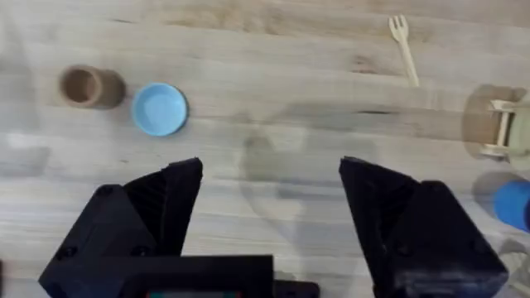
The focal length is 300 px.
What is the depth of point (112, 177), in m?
0.463
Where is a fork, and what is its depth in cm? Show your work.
Pixel: (403, 45)
Edges: (395, 16), (418, 86)
Apparent size = sqrt((418 - 395)^2 + (86 - 16)^2) = 74 px
Actual size: about 11.3 cm
Depth = focal length * actual size / apparent size = 300 * 11.3 / 74 = 45.8 cm
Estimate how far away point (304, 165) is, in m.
0.469
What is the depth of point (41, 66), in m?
0.451
